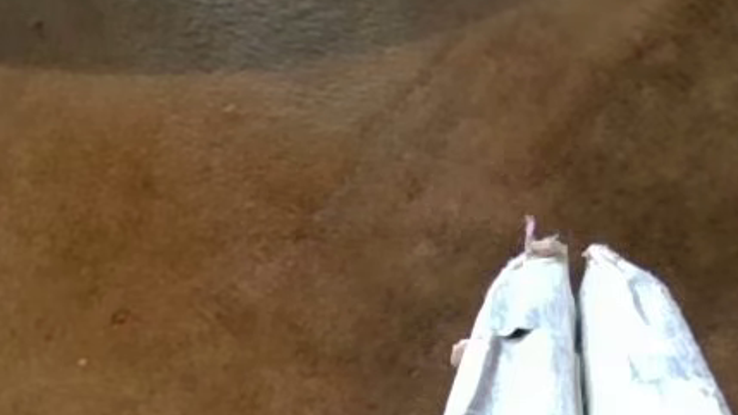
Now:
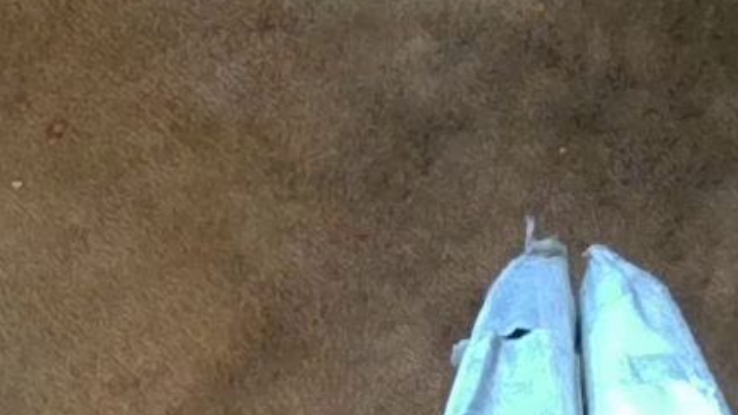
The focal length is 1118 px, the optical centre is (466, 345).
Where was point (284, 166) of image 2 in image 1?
[309, 347]
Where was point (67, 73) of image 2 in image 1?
[134, 271]
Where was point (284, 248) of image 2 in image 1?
out of view
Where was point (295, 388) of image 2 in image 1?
out of view
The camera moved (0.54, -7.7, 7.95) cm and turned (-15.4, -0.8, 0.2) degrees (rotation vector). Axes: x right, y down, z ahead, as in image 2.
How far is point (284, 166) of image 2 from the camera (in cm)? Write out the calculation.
In image 1: (309, 347)
Lens distortion: small
Corrected for the turn = (309, 347) rotated by (15.4, 0.8, -0.2) degrees = (319, 40)
Shift in y = 40 - 166 = -126 px
Pixels from centre = 40 - 345 = -305 px
Depth = (focal length · move down - pixels from centre · move ahead) / shift = (1118 · (-7.7) - (-305) · 7.95) / (-126) = (-8608.6 - (-2424.75)) / (-126) = -6183.85 / (-126) = 49.1 cm
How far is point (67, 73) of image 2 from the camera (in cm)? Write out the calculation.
In image 1: (134, 271)
Lens distortion: small
Corrected for the turn = (134, 271) rotated by (15.4, 0.8, -0.2) degrees = (132, -42)
Shift in y = -42 - 73 = -115 px
Pixels from centre = -42 - 345 = -387 px
Depth = (focal length · move down - pixels from centre · move ahead) / shift = (1118 · (-7.7) - (-387) · 7.95) / (-115) = (-8608.6 - (-3076.65)) / (-115) = -5531.95 / (-115) = 48.1 cm
